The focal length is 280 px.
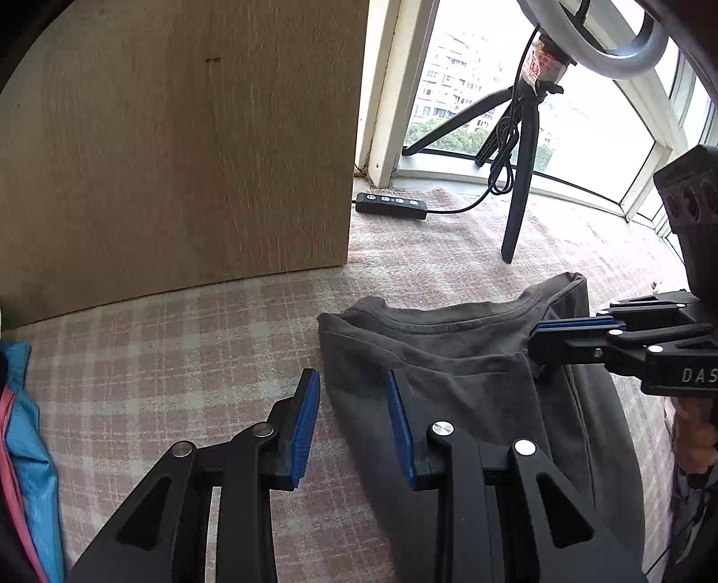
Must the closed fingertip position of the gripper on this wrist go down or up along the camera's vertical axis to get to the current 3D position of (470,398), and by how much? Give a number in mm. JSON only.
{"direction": "down", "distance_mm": 28}

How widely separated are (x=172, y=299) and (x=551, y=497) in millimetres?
246

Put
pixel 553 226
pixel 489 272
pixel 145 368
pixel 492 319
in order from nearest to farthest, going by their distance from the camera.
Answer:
pixel 145 368 → pixel 492 319 → pixel 489 272 → pixel 553 226

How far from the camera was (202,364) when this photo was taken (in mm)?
159

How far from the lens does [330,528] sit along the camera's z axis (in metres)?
0.112

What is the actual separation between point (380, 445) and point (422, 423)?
0.223 feet

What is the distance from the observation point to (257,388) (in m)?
0.158

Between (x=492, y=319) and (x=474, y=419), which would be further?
(x=492, y=319)

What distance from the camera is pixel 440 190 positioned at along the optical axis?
12.80 inches

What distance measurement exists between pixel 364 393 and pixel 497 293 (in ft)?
0.536

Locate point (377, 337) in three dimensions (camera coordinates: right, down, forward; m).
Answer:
(0.014, 0.024, 0.174)

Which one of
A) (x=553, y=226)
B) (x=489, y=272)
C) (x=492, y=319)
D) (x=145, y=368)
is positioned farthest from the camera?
(x=553, y=226)

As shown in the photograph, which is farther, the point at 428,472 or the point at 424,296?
the point at 424,296

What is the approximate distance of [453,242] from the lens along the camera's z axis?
268 millimetres

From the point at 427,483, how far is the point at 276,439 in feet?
0.155

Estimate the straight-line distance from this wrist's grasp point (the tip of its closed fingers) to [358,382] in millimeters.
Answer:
30

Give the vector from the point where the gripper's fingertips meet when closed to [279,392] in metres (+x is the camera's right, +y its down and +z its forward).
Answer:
(-0.046, 0.022, 0.028)

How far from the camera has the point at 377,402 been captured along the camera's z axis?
0.498 feet

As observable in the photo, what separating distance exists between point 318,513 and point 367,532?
0.030m

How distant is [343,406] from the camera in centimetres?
15.1

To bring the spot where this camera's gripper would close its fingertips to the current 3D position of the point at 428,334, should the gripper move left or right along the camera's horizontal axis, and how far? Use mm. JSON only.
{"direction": "right", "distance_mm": 51}

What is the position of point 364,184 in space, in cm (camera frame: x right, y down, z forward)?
(1.0, -13.2, 29.3)

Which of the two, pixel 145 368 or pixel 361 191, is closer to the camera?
pixel 145 368

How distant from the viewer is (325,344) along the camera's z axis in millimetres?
171

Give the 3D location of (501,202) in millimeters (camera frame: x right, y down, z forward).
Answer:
(215, -143, 346)

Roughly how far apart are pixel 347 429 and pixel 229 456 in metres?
0.093

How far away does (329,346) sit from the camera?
16.9 cm
